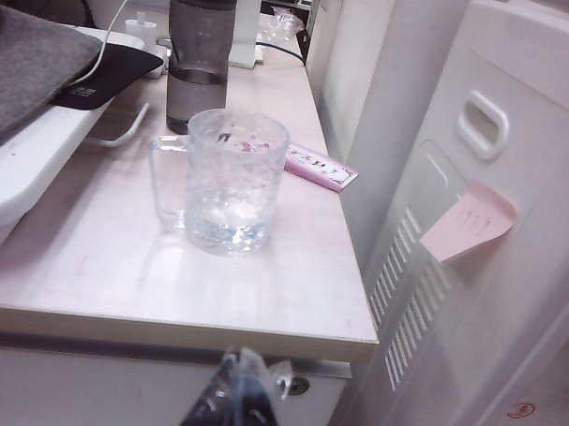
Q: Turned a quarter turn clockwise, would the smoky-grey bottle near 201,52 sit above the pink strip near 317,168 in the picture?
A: yes
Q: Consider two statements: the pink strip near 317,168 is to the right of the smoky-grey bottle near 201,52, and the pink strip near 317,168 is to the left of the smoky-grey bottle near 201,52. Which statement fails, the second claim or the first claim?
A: the second claim
